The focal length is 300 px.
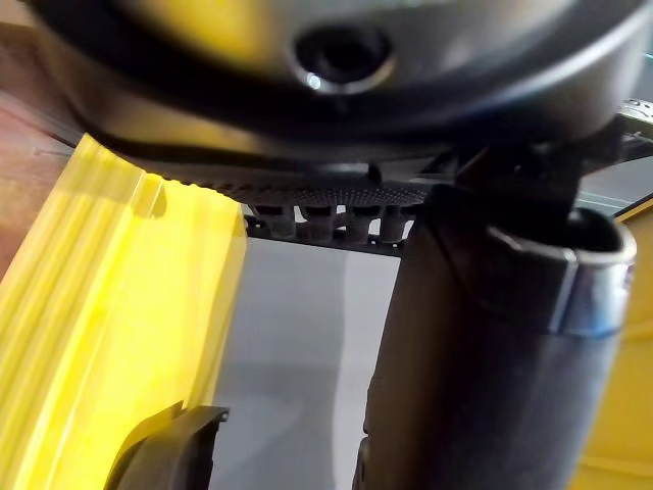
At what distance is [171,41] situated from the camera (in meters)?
0.040

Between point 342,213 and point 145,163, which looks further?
point 342,213

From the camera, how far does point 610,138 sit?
5.1cm

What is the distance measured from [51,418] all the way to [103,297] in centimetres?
6.0

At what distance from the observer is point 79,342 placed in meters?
0.155

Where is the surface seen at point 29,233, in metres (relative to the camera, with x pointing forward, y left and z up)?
(0.159, 0.165, 0.015)

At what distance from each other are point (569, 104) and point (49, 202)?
227 millimetres

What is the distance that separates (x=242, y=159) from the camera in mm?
53

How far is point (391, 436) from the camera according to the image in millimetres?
66

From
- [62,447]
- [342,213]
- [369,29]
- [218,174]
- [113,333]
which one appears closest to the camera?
[369,29]

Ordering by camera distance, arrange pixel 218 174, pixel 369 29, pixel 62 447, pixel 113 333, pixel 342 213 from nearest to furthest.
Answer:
pixel 369 29, pixel 218 174, pixel 342 213, pixel 62 447, pixel 113 333

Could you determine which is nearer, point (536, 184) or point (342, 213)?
point (536, 184)

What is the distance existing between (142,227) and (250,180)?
0.532 feet

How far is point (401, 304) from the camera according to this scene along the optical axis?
6.7 centimetres

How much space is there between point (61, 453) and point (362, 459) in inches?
5.99

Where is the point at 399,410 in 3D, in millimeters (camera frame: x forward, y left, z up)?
(63, -12, -31)

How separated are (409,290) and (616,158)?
4.2 cm

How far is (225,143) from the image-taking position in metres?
0.049

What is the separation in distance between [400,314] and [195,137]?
2.03 inches

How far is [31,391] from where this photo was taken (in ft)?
0.452

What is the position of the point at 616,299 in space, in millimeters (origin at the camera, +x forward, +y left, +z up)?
(43, -40, -5)

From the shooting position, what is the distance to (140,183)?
0.179 m
